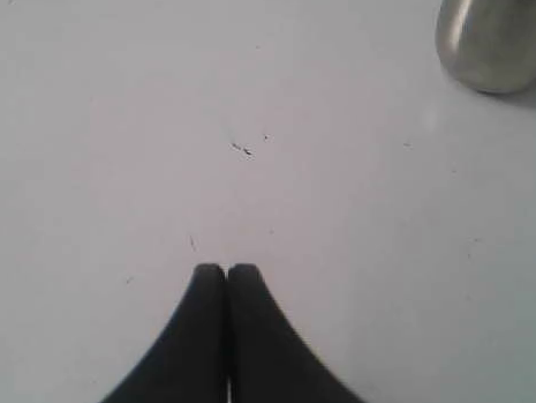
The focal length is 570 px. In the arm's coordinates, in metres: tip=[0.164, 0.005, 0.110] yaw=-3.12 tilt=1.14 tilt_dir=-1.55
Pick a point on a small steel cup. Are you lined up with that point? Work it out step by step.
Small steel cup: at (504, 32)
Going straight down, the gripper lands: below the picture
Offset right in the picture ≈ 0.148 m
Offset up in the picture ≈ 0.195 m
Picture right, in the arm's axes = (cos(yaw), sin(yaw)) = (cos(-3.12), sin(-3.12)) = (-1.000, -0.022)
Picture up, in the arm's axes = (-sin(yaw), cos(yaw)) = (0.022, -1.000)
Move = offset right × picture right + offset up × picture up = 0.148 × (-1.000, -0.022) + 0.195 × (0.022, -1.000) = (-0.144, -0.198) m
Target = tip + move = (0.164, 0.005) + (-0.144, -0.198) = (0.020, -0.193) m
Length of the move = √((-0.144)² + (-0.198)²) = 0.245 m
Lined up (within 0.02 m)? 0.245 ≥ 0.02, so no
